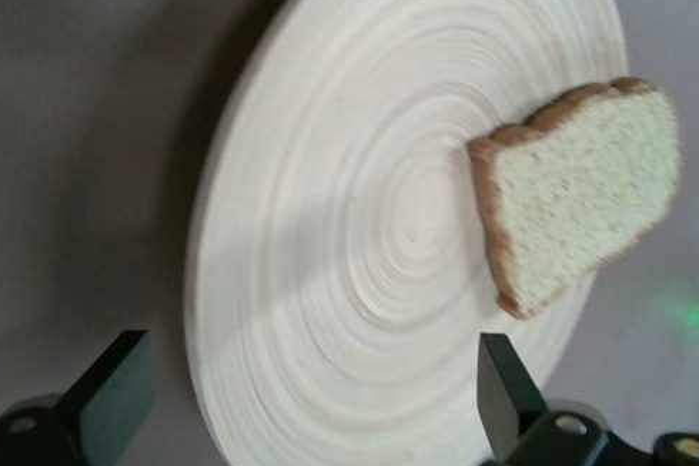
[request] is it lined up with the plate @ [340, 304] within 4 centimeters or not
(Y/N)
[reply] Y
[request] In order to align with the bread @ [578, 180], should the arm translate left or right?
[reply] right
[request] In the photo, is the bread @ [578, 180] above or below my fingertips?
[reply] above
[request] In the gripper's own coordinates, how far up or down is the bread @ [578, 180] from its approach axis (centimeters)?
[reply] up 3.5 centimeters
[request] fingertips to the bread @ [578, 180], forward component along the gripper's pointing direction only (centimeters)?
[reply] approximately 16.2 centimeters
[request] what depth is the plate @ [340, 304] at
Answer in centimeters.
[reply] approximately 25.7 centimeters
